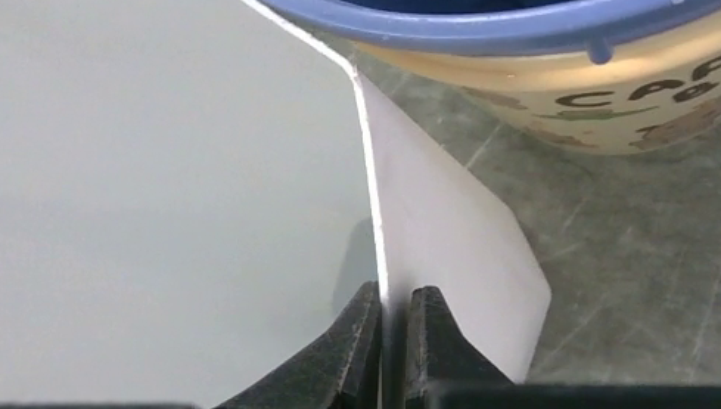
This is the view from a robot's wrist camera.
Question: How far does the surface at 696,267 lie from the point of view of this shot?
Answer: Close to 0.360 m.

Question: The surface at 387,163 or the thin wall @ 115,160, which one's closer?
Answer: Looks like the surface at 387,163.

Question: How far into the scene is the surface at 232,9, counting from the camera?
Answer: Roughly 0.191 m.

Question: How much distance lies between the surface at 232,9 and the thin wall @ 115,160, point to point?
Answer: Looks like 0.101 m.

Question: Say which is more distant from the camera: the surface at 171,110 or the surface at 176,334.
Answer: The surface at 176,334, by depth.

Question: How far away from the viewer does the surface at 99,231 sit?
Answer: 0.282 m, roughly.

Question: depth of the surface at 394,290
Answer: Approximately 0.131 m.

